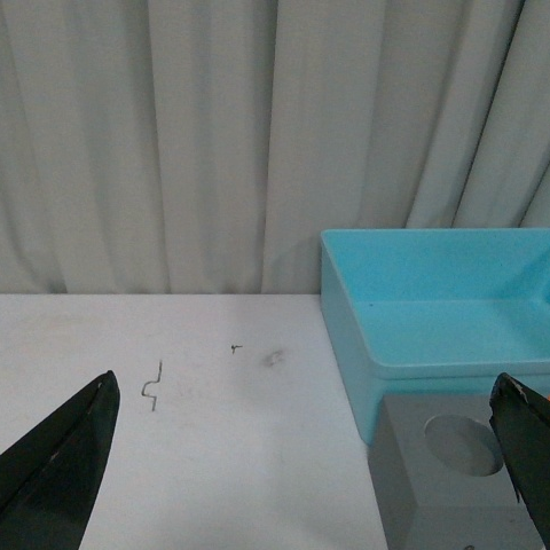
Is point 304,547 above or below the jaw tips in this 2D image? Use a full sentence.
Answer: In the 2D image, point 304,547 is below the jaw tips.
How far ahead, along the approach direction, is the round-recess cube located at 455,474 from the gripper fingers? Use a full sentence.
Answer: Moving straight along its axis, the tool tip reaches the level of the round-recess cube located at 455,474 after 4.2 inches.
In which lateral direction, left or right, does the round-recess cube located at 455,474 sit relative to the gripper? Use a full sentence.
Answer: Relative to the end effector, the round-recess cube located at 455,474 falls on the right.
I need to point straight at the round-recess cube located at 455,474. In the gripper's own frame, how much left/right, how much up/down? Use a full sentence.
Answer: In the gripper frame, pointing the fingers straight at the round-recess cube located at 455,474 calls for a shift of 4.6 inches to the right and 7.0 inches down.
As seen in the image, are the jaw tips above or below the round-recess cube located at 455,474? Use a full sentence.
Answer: The jaw tips appear above the round-recess cube located at 455,474 in the image.
